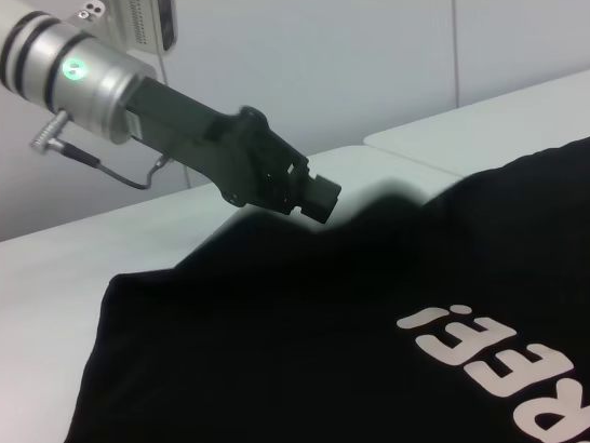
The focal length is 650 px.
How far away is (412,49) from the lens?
2.908ft

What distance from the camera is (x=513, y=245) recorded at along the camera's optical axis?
49.3 centimetres

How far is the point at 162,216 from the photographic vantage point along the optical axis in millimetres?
680

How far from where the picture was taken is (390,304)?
43.9 centimetres

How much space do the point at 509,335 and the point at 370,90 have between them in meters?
0.553

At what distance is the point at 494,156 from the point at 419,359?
381mm

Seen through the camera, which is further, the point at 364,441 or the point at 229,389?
the point at 229,389

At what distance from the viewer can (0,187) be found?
75.0 centimetres

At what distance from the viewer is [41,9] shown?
2.345 feet

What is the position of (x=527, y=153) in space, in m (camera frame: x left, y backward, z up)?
(-0.243, -0.691, 0.071)

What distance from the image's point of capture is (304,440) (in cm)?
33.0

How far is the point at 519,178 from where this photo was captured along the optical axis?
617 millimetres

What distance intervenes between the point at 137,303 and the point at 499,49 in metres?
0.680

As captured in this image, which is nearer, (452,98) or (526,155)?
(526,155)

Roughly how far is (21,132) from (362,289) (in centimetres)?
47.7

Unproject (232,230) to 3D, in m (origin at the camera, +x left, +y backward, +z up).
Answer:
(0.056, -0.585, -0.008)

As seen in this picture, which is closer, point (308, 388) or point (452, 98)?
point (308, 388)
